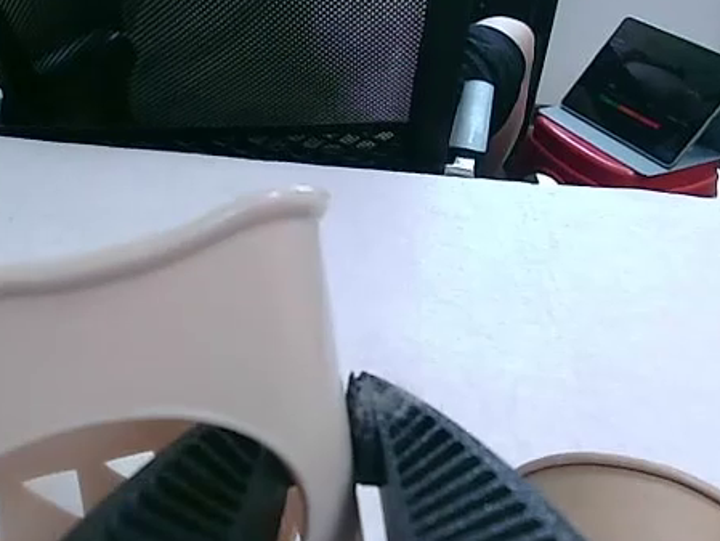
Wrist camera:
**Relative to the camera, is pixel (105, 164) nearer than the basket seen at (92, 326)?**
nope

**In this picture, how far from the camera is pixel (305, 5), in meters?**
around 0.617 m

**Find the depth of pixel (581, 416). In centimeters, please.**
around 29.0 cm

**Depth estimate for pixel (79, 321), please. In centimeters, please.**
around 9.5 cm

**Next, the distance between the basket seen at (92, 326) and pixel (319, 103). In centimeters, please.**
around 59.8 cm

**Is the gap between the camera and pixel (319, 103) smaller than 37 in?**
yep

